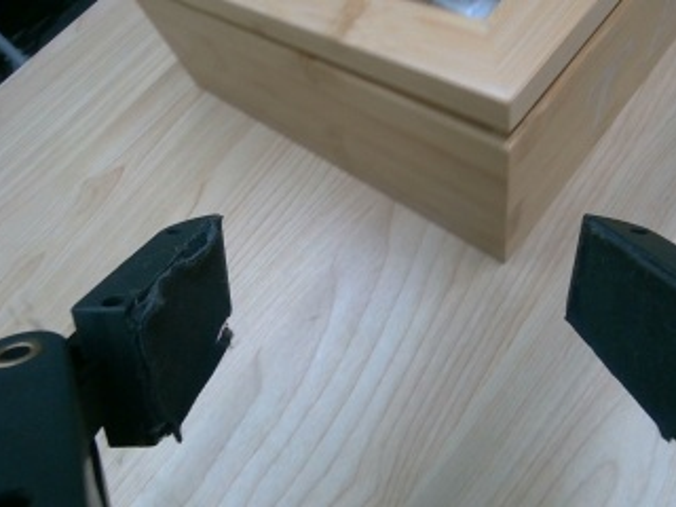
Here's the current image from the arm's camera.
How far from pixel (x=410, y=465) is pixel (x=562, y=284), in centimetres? Approx. 9.1 centimetres.
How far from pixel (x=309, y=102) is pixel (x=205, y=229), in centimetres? Approx. 12.9 centimetres.
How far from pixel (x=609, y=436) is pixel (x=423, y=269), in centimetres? Approx. 9.2 centimetres.
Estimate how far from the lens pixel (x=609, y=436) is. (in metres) Approx. 0.149 metres.
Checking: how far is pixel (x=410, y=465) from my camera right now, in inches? Approx. 6.5 inches.
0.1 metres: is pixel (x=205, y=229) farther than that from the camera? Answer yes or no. No.
